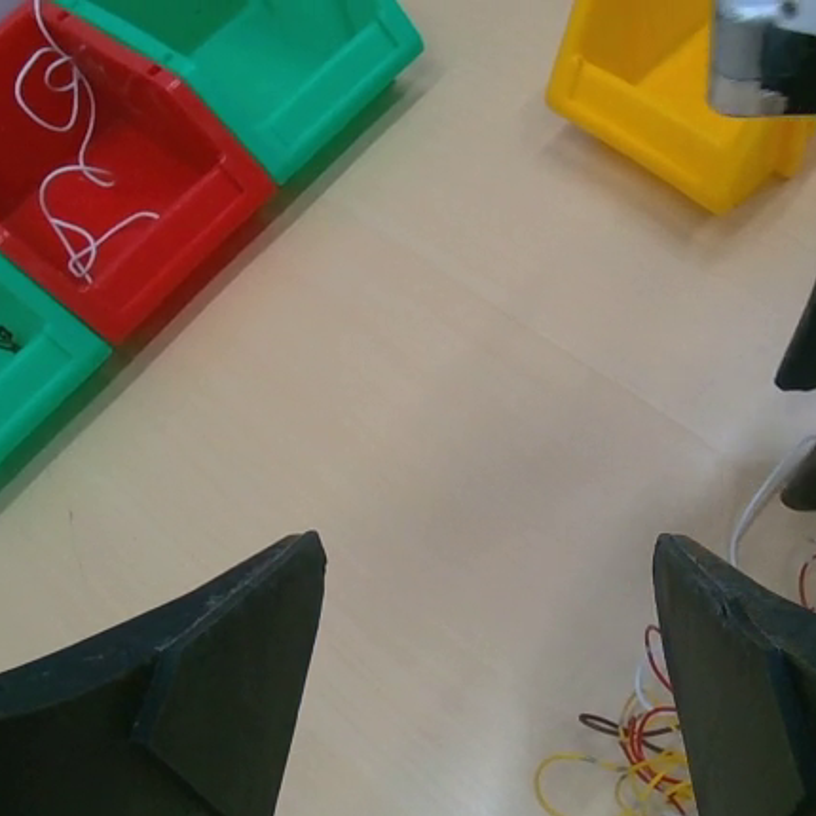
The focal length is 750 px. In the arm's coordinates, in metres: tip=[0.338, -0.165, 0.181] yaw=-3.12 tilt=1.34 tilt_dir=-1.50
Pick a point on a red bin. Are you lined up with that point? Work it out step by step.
Red bin: pixel (166, 162)
Going straight down, the gripper lands at: (586, 683)
Gap right in the picture: about -0.239 m
Gap up in the picture: about 0.314 m
Picture right, in the arm's axes = (cos(yaw), sin(yaw)) = (cos(-3.12), sin(-3.12)) = (-1.000, -0.022)
Picture up, in the arm's axes = (-sin(yaw), cos(yaw)) = (0.022, -1.000)
Move = gap right * picture right + gap up * picture up = -0.239 * (-1.000, -0.022) + 0.314 * (0.022, -1.000) = (0.246, -0.309) m
Goal = tip + move = (0.338, -0.165) + (0.246, -0.309) = (0.584, -0.474) m
Length of the move = sqrt(0.246^2 + (-0.309)^2) = 0.395 m
Lined up (within 0.02 m)? 0.395 >= 0.02, so no
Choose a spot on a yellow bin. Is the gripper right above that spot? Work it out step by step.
Yellow bin: pixel (706, 160)
Going straight down, the gripper lands at: (586, 683)
Gap right in the picture: about 0.072 m
Gap up in the picture: about 0.224 m
Picture right, in the arm's axes = (cos(yaw), sin(yaw)) = (cos(-3.12), sin(-3.12)) = (-1.000, -0.022)
Picture up, in the arm's axes = (-sin(yaw), cos(yaw)) = (0.022, -1.000)
Move = gap right * picture right + gap up * picture up = 0.072 * (-1.000, -0.022) + 0.224 * (0.022, -1.000) = (-0.067, -0.226) m
Goal = tip + move = (0.338, -0.165) + (-0.067, -0.226) = (0.271, -0.391) m
Length of the move = sqrt((-0.067)^2 + (-0.226)^2) = 0.236 m
Lined up (within 0.02 m)? 0.236 >= 0.02, so no
